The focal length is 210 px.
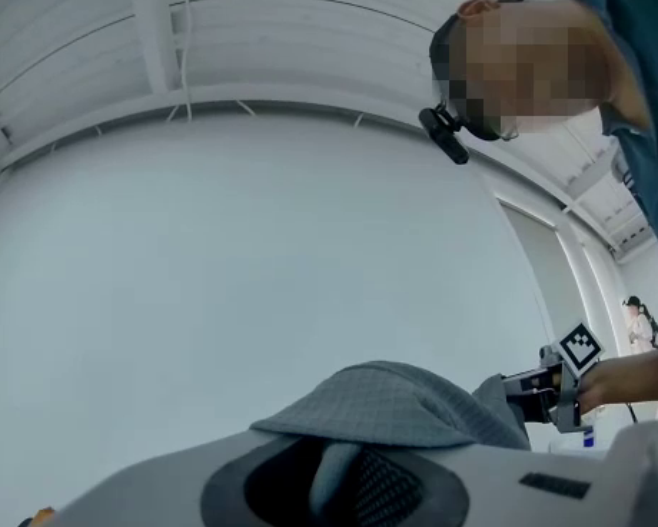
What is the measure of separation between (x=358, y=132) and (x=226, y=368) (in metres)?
1.431

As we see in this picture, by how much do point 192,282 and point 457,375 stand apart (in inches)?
37.30

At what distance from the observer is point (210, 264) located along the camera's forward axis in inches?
26.04

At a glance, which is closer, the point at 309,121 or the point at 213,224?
the point at 213,224

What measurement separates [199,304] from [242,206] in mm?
412

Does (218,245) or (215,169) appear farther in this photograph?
(215,169)

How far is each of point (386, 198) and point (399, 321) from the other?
0.584 metres

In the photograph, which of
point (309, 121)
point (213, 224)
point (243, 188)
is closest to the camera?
point (213, 224)

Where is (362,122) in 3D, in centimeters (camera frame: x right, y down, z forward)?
(22.9, -97.0, 139.1)

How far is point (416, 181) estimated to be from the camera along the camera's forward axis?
44.80 inches

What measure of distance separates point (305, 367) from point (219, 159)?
38.90 inches

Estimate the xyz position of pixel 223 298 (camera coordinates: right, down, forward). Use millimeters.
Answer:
(-321, 100, 612)

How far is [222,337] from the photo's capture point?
0.551 m

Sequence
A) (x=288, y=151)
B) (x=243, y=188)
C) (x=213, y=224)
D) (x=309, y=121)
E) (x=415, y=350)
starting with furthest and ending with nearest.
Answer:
(x=309, y=121), (x=288, y=151), (x=243, y=188), (x=213, y=224), (x=415, y=350)

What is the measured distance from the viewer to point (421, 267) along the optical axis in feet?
2.720

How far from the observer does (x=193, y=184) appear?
0.834 meters

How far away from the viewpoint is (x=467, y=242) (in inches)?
38.39

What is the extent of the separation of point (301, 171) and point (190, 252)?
0.598 meters

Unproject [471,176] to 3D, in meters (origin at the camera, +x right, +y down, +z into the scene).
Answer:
(0.986, -0.638, 1.363)

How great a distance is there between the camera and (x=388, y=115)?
4.128 ft

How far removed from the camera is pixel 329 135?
120.6 cm

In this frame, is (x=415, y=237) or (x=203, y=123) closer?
(x=415, y=237)

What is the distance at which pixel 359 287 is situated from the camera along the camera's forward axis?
2.384ft
